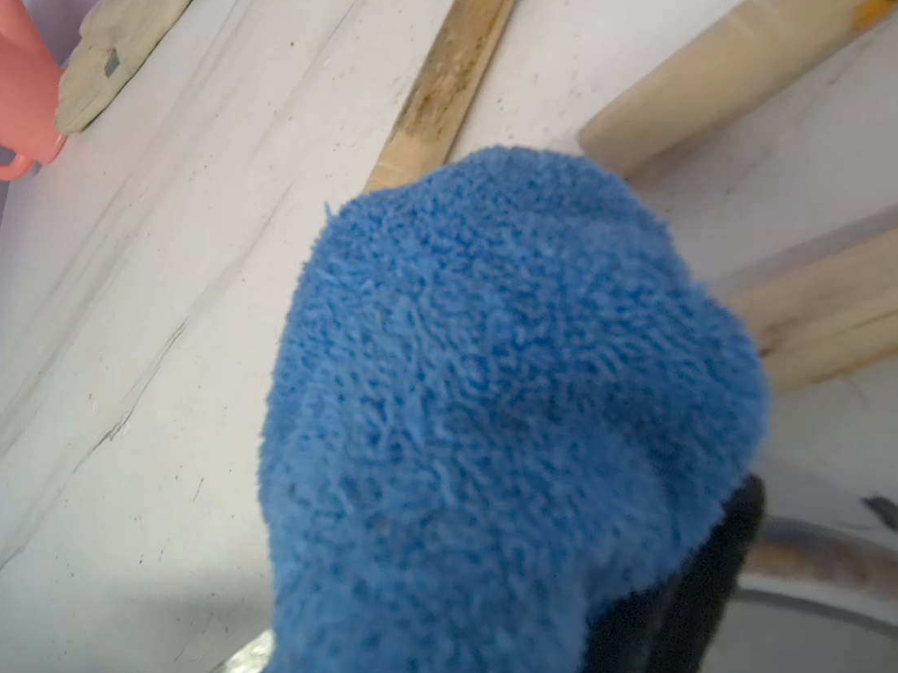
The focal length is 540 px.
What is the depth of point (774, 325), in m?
0.11
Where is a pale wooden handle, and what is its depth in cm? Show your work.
Pixel: (451, 74)
Edge pixels: (418, 76), (470, 101)
Size in the image = √((470 − 418)² + (101 − 76)²) = 58 px
Actual size ≈ 2.1 cm
Depth = focal length × actual size / size in the image = 540 × 2.1 / 58 = 19.6 cm
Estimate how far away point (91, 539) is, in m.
0.33
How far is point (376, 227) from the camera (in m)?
0.08
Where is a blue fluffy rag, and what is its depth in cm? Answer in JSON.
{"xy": [516, 417], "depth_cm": 6.3}
